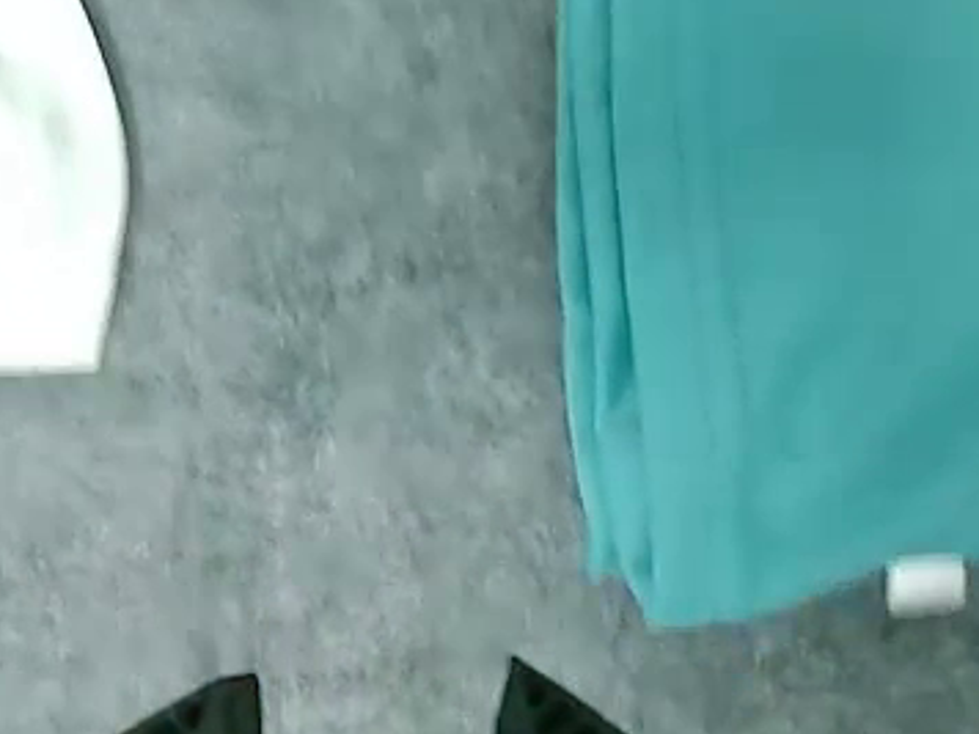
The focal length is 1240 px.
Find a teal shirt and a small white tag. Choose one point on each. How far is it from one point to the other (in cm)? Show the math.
Teal shirt: at (889, 221), depth: about 23.4 cm
Small white tag: at (925, 586), depth: about 24.1 cm
Difference in the image plane: about 7.0 cm
Depth difference = 24.1 - 23.4 = 0.7 cm
Total distance = sqrt(difference in the image plane^2 + depth difference^2) = sqrt(7.0^2 + 0.7^2) = 7.0 cm
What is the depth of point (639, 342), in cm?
23.7
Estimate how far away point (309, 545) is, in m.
0.250
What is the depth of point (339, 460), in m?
0.247
